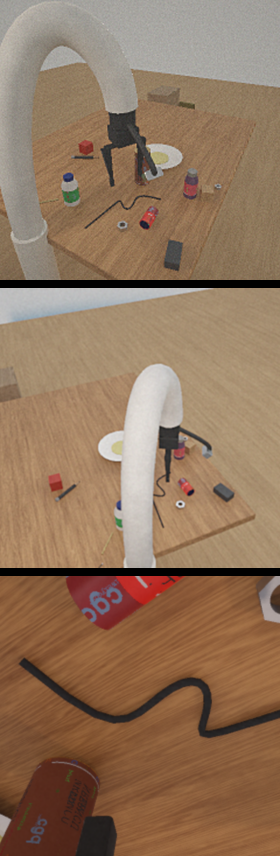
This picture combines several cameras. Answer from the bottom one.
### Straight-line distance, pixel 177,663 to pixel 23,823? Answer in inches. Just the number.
5.7

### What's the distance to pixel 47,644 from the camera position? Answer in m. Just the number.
0.230

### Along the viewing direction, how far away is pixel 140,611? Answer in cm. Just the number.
20.8

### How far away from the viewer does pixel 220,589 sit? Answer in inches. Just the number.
7.6

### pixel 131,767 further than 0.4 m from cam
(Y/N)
N

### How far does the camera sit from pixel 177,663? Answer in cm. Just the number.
22.5

